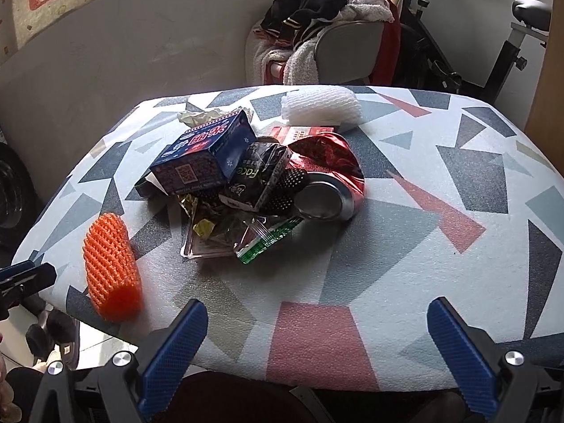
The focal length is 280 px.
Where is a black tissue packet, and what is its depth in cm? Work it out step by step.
Location: (262, 164)
Edges: (236, 208), (276, 142)
Span in the image = √((276 - 236)² + (208 - 142)²) = 77 px
Actual span ≈ 6.9 cm
Distance = focal length · actual span / span in the image = 280 · 6.9 / 77 = 25.1 cm
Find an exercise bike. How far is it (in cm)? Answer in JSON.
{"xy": [423, 66], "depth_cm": 103.7}
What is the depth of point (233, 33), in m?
1.02
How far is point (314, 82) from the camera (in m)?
0.83
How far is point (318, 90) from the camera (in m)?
0.41
